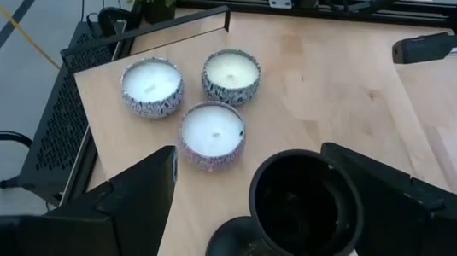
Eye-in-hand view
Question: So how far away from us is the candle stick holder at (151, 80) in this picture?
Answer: Approximately 274 mm.

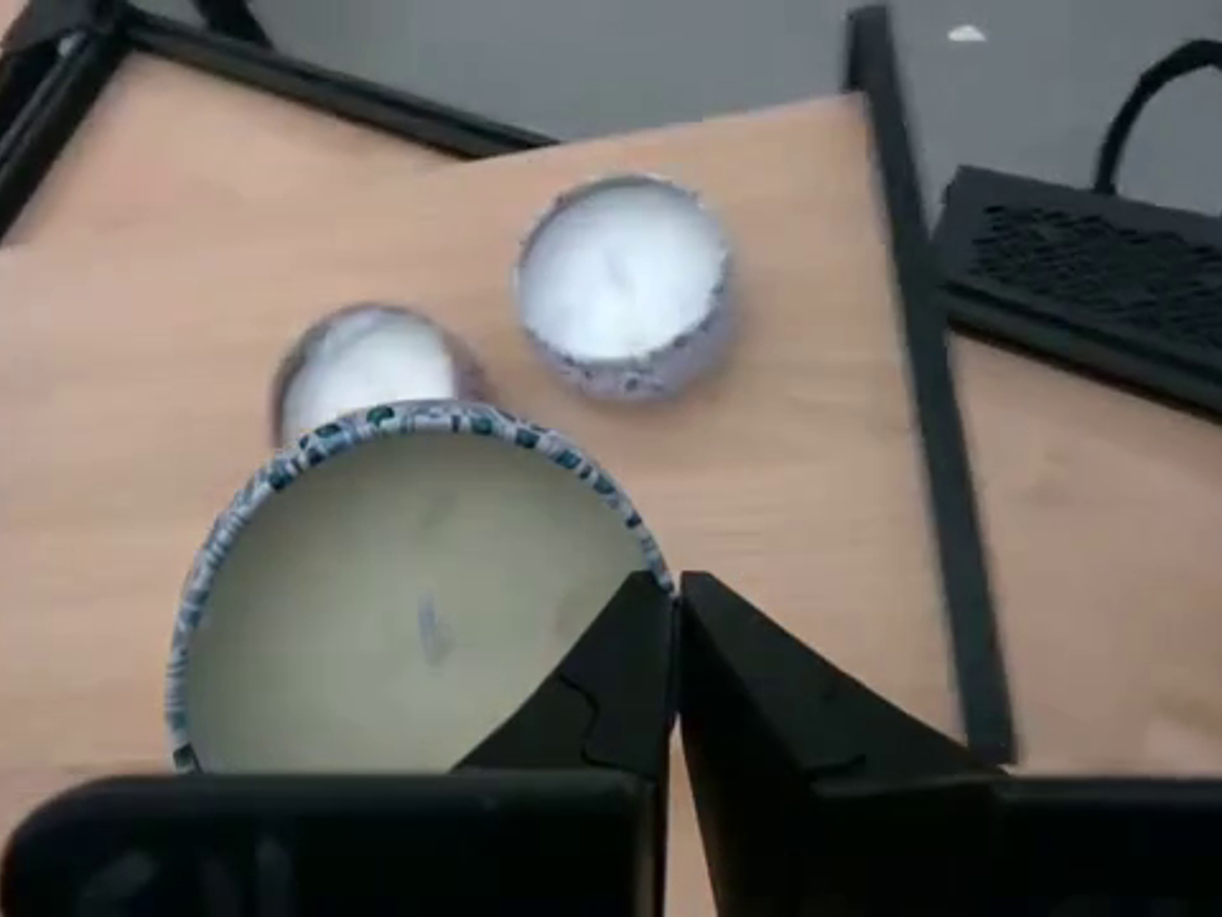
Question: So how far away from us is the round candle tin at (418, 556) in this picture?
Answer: Approximately 118 mm.

